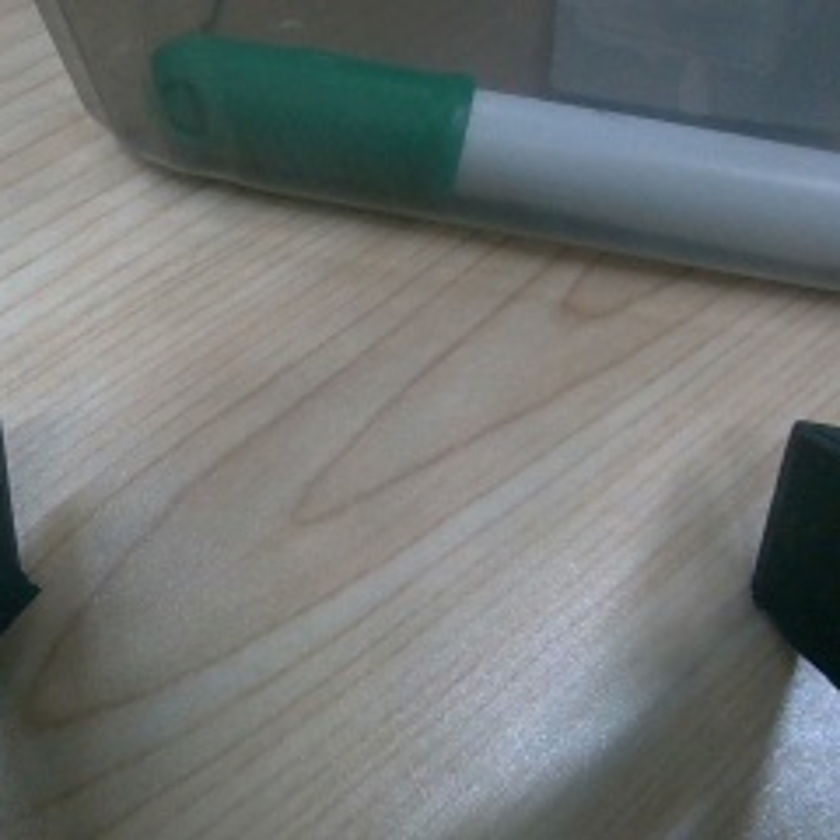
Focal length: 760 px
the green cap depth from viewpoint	4 inches
